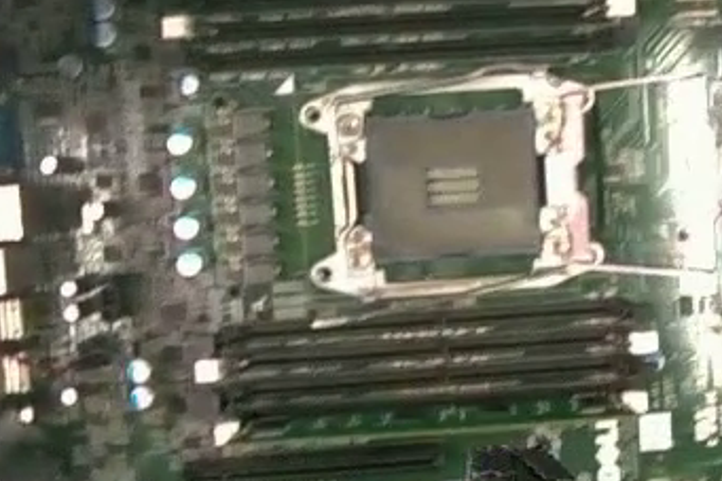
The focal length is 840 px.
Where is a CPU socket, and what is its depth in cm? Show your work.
Position in the image: (456, 202)
Edges: (334, 193), (577, 177)
Span in pixels = sqrt((577 - 334)^2 + (193 - 177)^2) = 244 px
Real span: about 8.5 cm
Distance = focal length * real span / span in pixels = 840 * 8.5 / 244 = 29.3 cm
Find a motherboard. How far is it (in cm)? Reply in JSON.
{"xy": [371, 206], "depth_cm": 29.2}
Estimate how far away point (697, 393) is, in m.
0.30
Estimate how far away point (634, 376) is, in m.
0.29
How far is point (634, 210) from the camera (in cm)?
29.8
